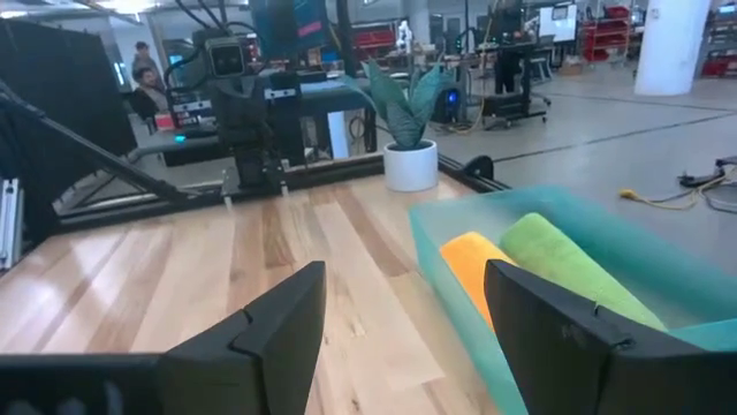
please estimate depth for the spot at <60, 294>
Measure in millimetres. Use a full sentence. The distance from the camera to the spot at <60, 294> is 453mm.
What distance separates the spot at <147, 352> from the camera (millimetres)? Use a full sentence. The distance between the camera and the spot at <147, 352> comes out to 344mm.
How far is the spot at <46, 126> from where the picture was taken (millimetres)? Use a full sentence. The picture puts the spot at <46, 126> at a depth of 584mm.
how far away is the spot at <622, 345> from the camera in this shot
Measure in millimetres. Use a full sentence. Along the camera's viewing axis, the spot at <622, 345> is 60mm out.
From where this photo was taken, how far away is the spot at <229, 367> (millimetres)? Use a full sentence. The range from the camera to the spot at <229, 367> is 48mm.
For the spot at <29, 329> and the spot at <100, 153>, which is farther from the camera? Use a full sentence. Depth comparison of the spot at <29, 329> and the spot at <100, 153>: the farther is the spot at <100, 153>.
